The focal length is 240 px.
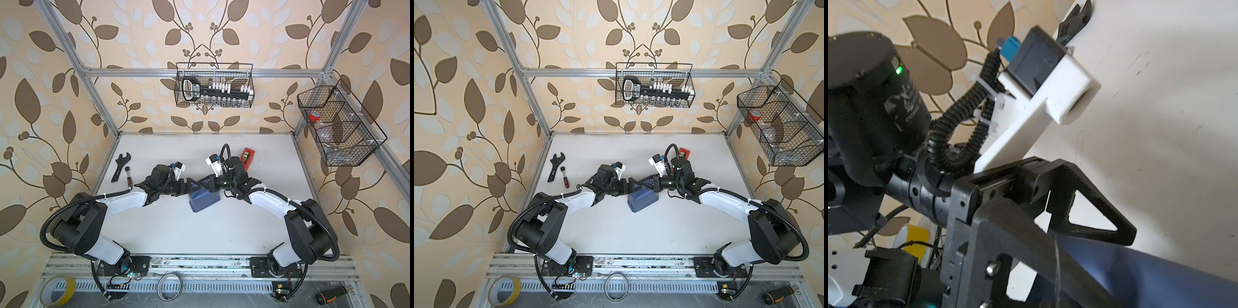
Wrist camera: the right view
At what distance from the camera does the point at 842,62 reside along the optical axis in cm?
14.5

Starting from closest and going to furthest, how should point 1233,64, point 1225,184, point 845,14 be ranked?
point 1225,184 → point 1233,64 → point 845,14

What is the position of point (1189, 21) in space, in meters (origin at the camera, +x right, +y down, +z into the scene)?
(0.207, -0.163, 0.315)

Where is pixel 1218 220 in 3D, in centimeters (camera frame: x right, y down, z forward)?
(16.3, 5.4, 19.5)

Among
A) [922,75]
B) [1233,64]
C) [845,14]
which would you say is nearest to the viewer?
[1233,64]

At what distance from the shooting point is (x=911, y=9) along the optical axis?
55.4 centimetres

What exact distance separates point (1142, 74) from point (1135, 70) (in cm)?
1.7

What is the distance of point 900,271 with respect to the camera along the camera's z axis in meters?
0.38

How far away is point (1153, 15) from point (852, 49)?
1.276 ft

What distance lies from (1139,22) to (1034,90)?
0.34m

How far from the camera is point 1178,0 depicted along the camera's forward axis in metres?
0.35

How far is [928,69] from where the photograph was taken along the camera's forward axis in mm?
605

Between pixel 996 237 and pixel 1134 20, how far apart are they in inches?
16.48

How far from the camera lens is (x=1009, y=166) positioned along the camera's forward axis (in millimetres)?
163

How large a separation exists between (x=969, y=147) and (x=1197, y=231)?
0.21 meters

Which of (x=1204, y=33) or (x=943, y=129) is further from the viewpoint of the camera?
(x=1204, y=33)

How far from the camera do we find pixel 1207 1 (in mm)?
307

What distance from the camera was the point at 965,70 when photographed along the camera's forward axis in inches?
25.05

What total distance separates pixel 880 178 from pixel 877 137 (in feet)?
0.11

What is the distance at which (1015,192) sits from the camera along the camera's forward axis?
163 millimetres

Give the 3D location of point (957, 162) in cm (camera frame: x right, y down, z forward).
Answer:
(-4.7, 0.5, 15.9)

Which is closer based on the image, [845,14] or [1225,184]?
[1225,184]
